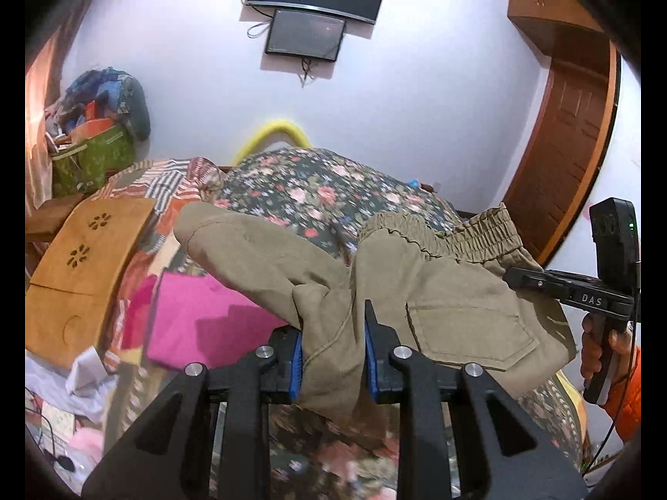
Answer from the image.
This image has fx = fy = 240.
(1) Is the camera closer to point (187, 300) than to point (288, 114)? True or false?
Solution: true
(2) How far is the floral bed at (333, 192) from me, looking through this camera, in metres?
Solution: about 0.566 meters
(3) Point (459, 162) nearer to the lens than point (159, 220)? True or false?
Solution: false
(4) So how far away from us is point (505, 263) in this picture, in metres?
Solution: about 0.182 meters
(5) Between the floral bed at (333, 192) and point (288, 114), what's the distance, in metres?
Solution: about 0.945 meters
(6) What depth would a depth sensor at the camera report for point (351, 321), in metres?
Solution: about 0.101 meters
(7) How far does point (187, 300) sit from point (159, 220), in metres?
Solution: about 0.457 meters
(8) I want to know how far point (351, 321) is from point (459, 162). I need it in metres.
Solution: about 2.020 meters
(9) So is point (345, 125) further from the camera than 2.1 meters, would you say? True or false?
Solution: false
